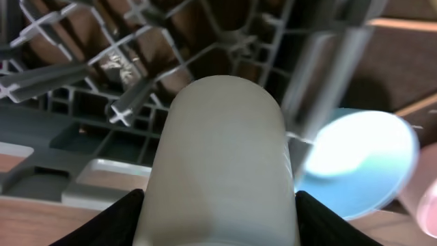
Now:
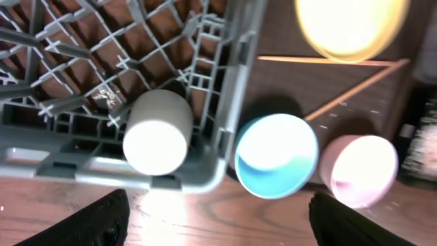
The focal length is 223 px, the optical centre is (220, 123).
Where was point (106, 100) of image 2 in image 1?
[119, 70]
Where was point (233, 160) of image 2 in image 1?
hidden
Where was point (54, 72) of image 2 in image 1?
[42, 26]
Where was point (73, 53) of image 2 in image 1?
out of view
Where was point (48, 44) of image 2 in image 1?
out of view
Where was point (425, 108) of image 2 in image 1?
out of view
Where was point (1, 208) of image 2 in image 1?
out of view
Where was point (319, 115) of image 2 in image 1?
[416, 111]
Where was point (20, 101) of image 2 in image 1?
[1, 66]
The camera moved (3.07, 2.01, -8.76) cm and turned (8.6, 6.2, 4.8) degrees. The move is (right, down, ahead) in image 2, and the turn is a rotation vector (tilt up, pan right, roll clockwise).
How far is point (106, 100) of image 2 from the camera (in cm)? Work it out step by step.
In image 1: (119, 70)
Lens distortion: small
Without the rotation = (119, 70) rotated by (-8.6, -6.2, -4.8) degrees = (88, 112)
Shift in x = 88 - 106 = -18 px
Pixels from centre = 88 - 220 = -132 px
Depth = (focal length · move right - pixels from centre · move ahead) / shift = (223 · 3.07 - (-132) · (-8.76)) / (-18) = (684.61 - 1156.32) / (-18) = -471.71 / (-18) = 26.2 cm
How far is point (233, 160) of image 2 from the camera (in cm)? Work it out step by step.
In image 1: hidden, so can't triangulate
Estimated depth ≈ 33.6 cm
